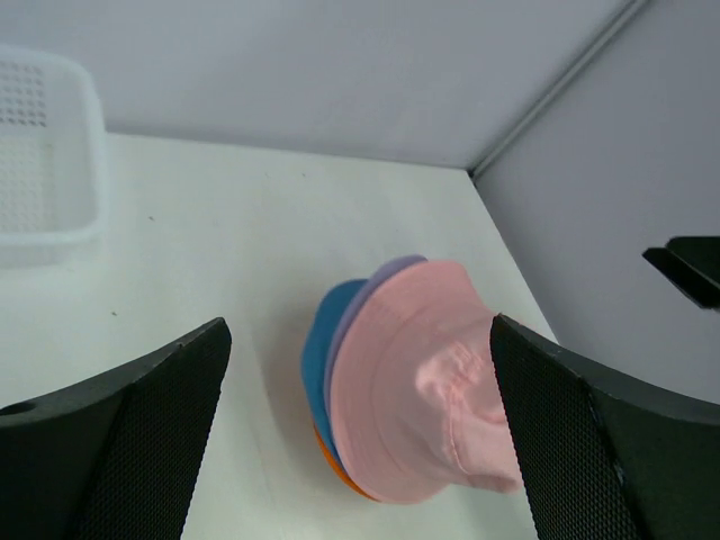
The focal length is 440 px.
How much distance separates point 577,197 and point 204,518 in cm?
82.9

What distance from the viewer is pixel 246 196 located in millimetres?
662

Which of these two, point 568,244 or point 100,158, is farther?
point 568,244

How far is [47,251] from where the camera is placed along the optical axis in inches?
17.42

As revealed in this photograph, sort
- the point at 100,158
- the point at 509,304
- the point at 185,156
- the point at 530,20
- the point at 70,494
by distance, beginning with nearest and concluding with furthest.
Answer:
the point at 70,494, the point at 100,158, the point at 185,156, the point at 530,20, the point at 509,304

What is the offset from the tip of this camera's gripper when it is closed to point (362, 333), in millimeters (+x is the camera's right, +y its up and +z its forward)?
(1, -40, 272)

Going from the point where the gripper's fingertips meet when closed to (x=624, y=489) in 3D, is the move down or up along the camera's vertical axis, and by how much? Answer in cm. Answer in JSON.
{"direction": "down", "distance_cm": 1.9}

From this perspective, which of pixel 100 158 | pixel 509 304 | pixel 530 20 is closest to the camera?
pixel 100 158

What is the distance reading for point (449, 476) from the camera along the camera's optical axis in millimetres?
366

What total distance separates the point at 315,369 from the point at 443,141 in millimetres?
649

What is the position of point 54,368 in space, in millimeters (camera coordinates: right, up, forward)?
(-308, -94, 433)

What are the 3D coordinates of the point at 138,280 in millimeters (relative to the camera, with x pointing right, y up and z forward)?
(-267, -8, 518)

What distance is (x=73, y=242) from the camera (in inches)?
16.16

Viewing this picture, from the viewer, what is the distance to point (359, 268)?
698 millimetres

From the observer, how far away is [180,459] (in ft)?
0.355

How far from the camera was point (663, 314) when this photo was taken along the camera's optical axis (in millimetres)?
763

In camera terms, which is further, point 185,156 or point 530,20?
point 530,20

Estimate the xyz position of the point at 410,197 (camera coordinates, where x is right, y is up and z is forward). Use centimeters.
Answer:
(9.0, 14.8, 85.6)

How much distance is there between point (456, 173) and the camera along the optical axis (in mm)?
979

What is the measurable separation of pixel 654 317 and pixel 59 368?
889 millimetres

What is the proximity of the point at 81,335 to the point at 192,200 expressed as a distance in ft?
0.766

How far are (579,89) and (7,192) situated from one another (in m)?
0.935

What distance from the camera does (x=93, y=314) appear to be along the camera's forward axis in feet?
1.561

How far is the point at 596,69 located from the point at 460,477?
31.55 inches

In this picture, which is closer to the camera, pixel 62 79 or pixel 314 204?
pixel 62 79

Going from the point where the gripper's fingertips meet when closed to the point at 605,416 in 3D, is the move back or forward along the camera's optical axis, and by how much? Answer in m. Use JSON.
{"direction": "back", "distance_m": 0.071}

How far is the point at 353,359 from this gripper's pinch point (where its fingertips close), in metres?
0.276
